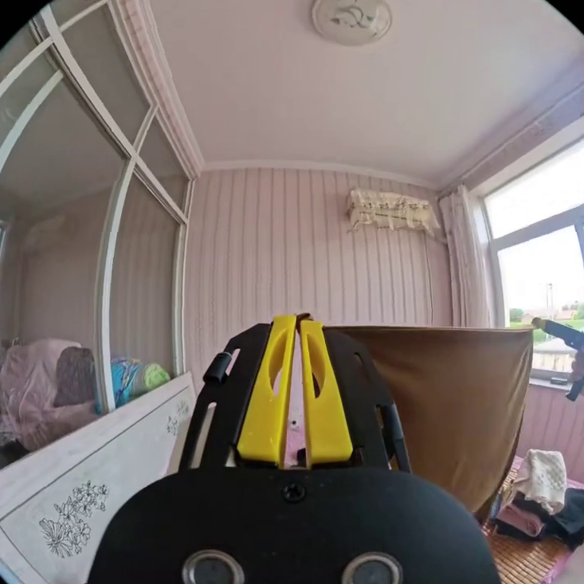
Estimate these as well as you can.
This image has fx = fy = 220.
the surface at x=436, y=280 to the surface at x=274, y=175 straight line (meters)	1.87
the surface at x=274, y=175 depth from viewpoint (meters)	1.95
the surface at x=192, y=349 distance from viewpoint (meters)	1.68
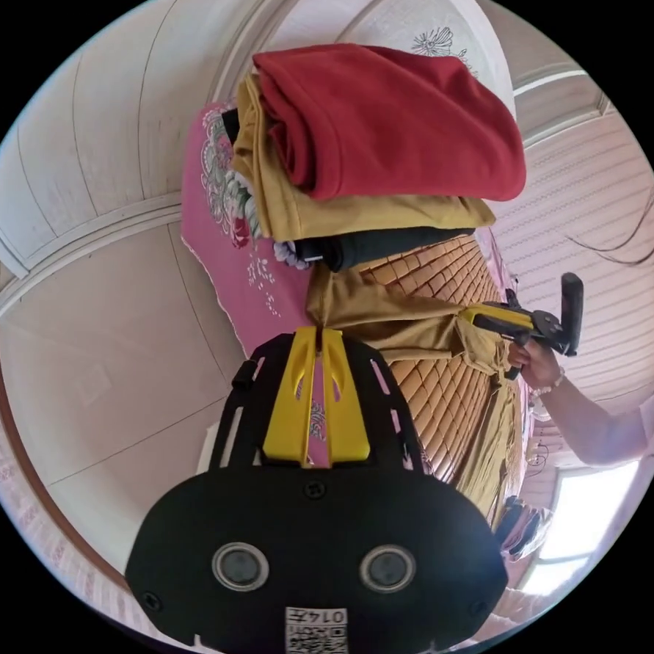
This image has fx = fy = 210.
the surface at x=290, y=195 to the surface at x=162, y=377 straight line (meters)	0.70
the surface at x=162, y=377 depth from viewpoint (meters)	0.54
the surface at x=356, y=505 distance from viewpoint (meters)	0.04
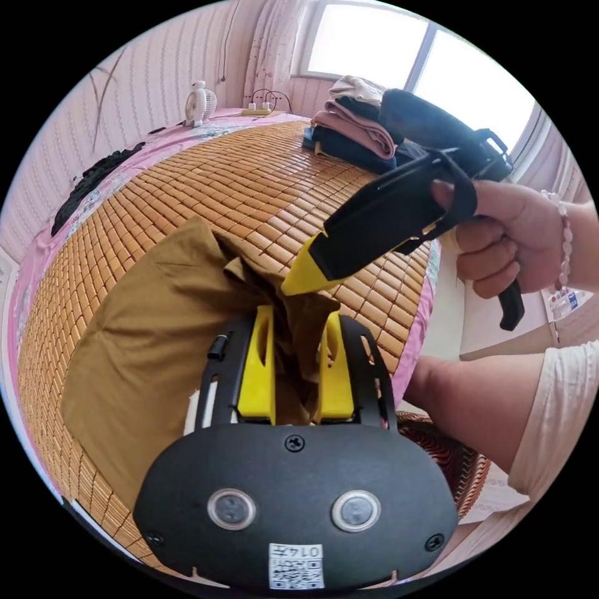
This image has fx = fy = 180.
the surface at x=390, y=312 to the surface at x=334, y=189 straight line (meters)	0.34
the surface at x=207, y=283 depth from viewpoint (meters)	0.23
the surface at x=239, y=307 distance from viewpoint (meters)	0.23
